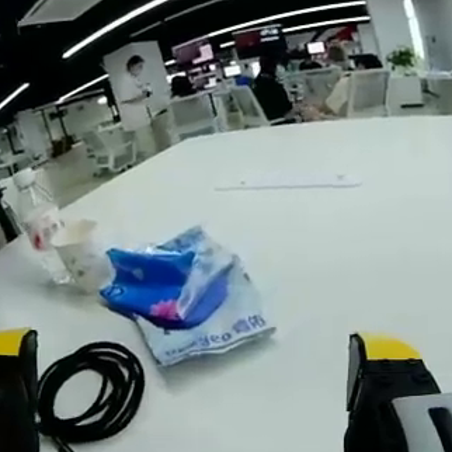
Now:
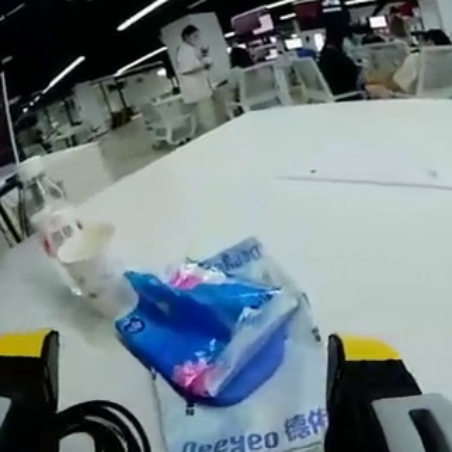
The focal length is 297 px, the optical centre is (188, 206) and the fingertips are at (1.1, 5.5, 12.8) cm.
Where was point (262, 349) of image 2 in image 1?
[211, 286]
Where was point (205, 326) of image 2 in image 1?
[171, 279]
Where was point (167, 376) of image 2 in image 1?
[147, 314]
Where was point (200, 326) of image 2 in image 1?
[167, 281]
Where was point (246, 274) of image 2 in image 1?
[194, 250]
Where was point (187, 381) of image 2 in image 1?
[162, 312]
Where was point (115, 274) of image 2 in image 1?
[98, 255]
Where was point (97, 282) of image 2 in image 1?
[85, 261]
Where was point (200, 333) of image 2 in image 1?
[167, 285]
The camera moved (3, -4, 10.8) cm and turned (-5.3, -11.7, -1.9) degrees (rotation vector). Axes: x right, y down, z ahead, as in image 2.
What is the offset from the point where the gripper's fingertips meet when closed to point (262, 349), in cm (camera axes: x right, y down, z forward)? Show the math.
Match in image 1: (211, 286)
Lens distortion: too large to triangulate
Estimated depth ≈ 18.8 cm
Right of the camera ≈ 5.2 cm
Down from the camera ≈ 10.2 cm
Offset = (right, down, depth) - fingertips = (5.2, 10.2, 18.8) - (1.1, 5.5, 12.8) = (4.1, 4.7, 6.0) cm
Would closing now pinch that exact spot? no
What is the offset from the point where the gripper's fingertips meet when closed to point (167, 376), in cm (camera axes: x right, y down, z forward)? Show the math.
Match in image 1: (147, 314)
Lens distortion: too large to triangulate
Estimated depth ≈ 18.9 cm
Right of the camera ≈ -1.5 cm
Down from the camera ≈ 12.4 cm
Offset = (right, down, depth) - fingertips = (-1.5, 12.4, 18.9) - (1.1, 5.5, 12.8) = (-2.6, 6.9, 6.1) cm
Would closing now pinch that exact spot? no
